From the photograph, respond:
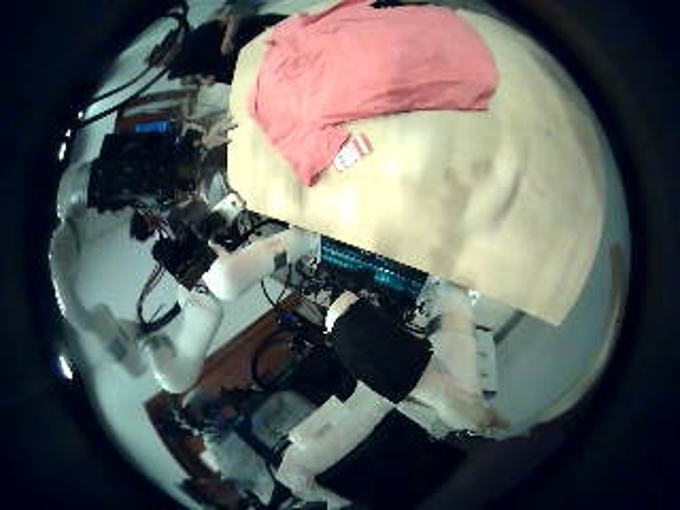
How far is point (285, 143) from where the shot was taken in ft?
1.200

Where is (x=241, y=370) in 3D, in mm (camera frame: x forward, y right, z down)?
(1077, -826, 1069)

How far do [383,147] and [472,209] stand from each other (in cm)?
19.9

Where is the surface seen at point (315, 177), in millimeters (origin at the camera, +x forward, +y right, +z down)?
(369, -45, -179)

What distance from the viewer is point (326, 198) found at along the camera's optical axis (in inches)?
14.92

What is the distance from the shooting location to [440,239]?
27.2cm

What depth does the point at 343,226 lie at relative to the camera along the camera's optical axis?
385 mm

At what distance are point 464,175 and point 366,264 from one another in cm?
32.0

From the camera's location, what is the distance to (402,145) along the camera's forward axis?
24.5cm

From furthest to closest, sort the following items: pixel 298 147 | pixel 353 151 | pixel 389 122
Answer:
pixel 298 147 > pixel 353 151 > pixel 389 122

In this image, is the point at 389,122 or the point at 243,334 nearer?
the point at 389,122

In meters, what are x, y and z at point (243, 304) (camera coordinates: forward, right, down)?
(1.595, -1.016, 0.608)

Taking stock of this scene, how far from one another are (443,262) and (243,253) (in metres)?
0.434

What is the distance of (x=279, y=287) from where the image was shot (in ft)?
6.279

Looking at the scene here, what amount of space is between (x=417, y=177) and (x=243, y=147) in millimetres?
588

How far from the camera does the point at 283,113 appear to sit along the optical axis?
334 millimetres

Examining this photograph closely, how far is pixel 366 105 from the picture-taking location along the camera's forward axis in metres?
0.226

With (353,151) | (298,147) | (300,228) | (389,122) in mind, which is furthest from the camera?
(300,228)

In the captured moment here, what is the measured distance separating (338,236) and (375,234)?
0.315 feet

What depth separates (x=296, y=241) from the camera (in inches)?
17.89

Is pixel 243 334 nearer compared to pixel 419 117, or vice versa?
pixel 419 117

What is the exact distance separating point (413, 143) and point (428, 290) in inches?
12.83

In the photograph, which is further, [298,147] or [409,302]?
[409,302]
